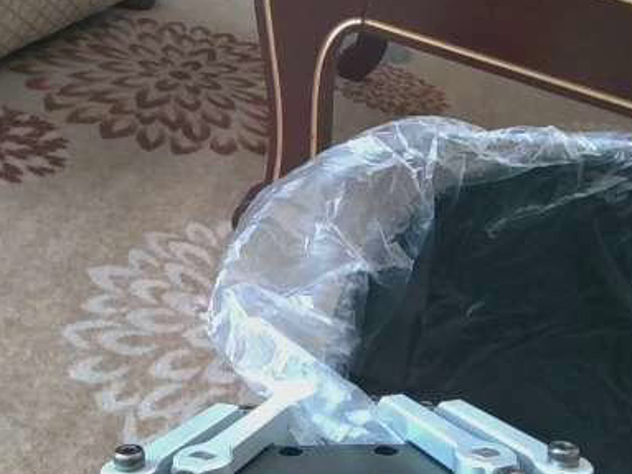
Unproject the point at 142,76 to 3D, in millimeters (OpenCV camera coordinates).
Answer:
(-311, -287, 1154)

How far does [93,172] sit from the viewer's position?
87.6cm

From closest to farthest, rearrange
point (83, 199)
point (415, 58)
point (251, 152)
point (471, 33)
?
point (471, 33) → point (83, 199) → point (251, 152) → point (415, 58)

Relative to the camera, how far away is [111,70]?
114.5 cm

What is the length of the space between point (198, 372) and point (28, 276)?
219 mm

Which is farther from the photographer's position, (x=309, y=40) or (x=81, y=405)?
(x=309, y=40)

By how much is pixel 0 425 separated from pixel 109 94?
0.67m

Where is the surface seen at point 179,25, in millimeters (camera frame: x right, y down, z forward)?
(-299, -459, 1403)

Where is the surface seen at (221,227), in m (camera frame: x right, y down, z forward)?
(-0.125, -0.013, 0.854)

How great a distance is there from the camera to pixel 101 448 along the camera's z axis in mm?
546

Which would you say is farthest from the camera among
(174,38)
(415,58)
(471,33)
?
(415,58)

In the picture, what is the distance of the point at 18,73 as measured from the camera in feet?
3.43

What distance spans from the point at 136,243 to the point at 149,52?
60.4 cm

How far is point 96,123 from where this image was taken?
985 millimetres

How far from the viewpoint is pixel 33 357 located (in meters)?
0.60

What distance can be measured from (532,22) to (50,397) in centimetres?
56.8

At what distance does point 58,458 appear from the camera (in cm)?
52.7

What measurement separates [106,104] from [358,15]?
0.54 m

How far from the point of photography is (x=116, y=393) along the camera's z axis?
23.41 inches

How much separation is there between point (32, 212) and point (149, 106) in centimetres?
35.8

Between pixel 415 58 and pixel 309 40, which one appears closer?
pixel 309 40

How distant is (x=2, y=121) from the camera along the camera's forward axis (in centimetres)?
92.0

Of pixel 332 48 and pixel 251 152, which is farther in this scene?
pixel 251 152
